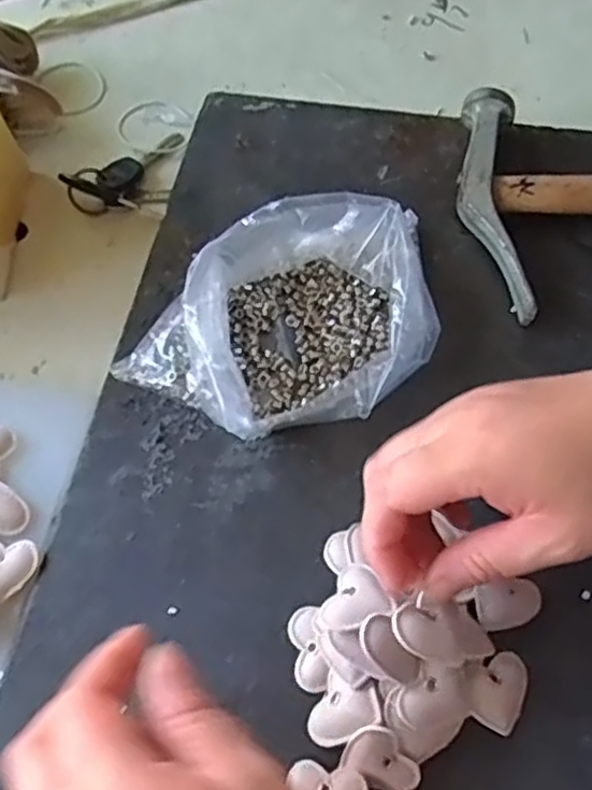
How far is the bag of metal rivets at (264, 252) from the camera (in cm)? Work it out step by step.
Edge pixels: (112, 366), (424, 364)
Real size ≈ 15.9 cm
Size in pixels = sqrt((424 - 112)^2 + (366 - 364)^2) = 312 px
Focal length ≈ 740 px
Distance from the camera = focal length * real size / size in pixels = 740 * 15.9 / 312 = 37.7 cm
